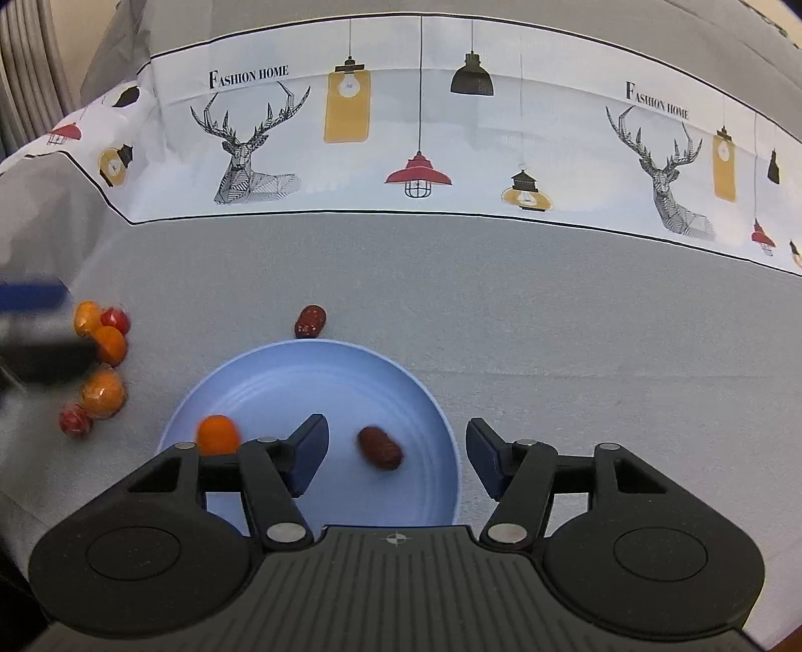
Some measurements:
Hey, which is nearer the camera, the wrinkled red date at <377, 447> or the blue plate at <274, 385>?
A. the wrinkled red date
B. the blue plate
A. the wrinkled red date
